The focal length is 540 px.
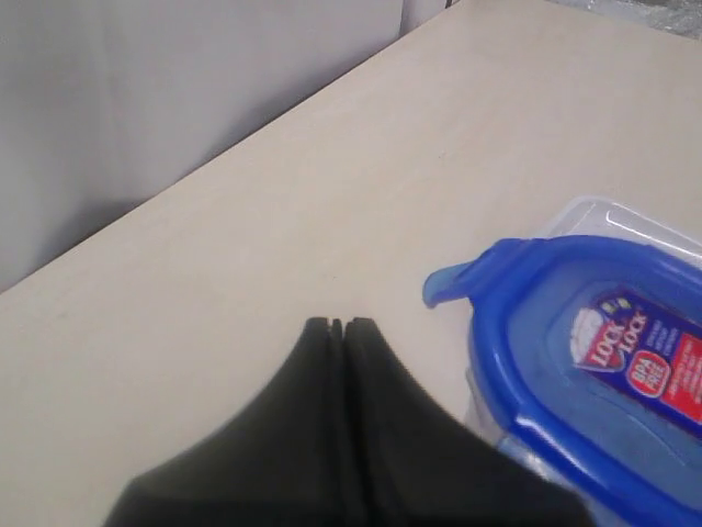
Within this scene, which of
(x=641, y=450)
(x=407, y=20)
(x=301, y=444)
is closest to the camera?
(x=301, y=444)

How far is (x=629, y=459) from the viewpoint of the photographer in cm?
10.9

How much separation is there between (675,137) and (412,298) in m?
0.379

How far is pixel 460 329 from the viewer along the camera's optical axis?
359mm

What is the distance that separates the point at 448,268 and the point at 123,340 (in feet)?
0.743

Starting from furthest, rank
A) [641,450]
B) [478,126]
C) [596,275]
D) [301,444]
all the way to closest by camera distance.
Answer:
1. [478,126]
2. [596,275]
3. [641,450]
4. [301,444]

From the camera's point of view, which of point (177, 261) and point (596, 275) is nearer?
point (596, 275)

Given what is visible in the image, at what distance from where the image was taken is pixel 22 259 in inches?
14.82

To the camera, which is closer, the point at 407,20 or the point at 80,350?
the point at 80,350

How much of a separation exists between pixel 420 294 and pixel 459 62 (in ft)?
1.314

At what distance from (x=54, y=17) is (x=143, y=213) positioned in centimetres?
15.2

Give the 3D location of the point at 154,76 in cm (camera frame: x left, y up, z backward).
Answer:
(14.7, 12.3, -41.0)

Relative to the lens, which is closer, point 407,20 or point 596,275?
point 596,275

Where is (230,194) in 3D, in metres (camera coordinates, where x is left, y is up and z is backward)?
(0.099, 0.037, -0.452)

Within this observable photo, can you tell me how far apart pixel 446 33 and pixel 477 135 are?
26.1 centimetres

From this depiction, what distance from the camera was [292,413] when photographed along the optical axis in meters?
0.080

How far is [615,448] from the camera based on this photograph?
110mm

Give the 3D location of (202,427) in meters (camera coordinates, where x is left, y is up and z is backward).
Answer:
(0.081, -0.103, -0.299)

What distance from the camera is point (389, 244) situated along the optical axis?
0.417m

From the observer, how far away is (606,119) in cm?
58.7

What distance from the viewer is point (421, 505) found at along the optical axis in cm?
5.6

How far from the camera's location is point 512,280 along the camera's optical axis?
0.472ft

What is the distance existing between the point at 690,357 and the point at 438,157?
396mm
